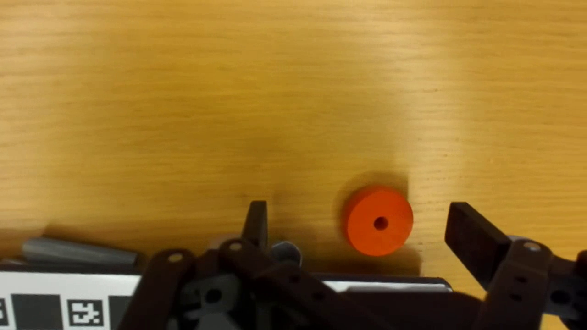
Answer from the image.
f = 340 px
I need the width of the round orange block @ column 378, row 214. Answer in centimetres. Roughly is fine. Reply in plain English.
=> I'd estimate 4 cm.
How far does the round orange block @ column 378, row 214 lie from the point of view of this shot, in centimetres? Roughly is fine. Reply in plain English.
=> 17 cm or so.
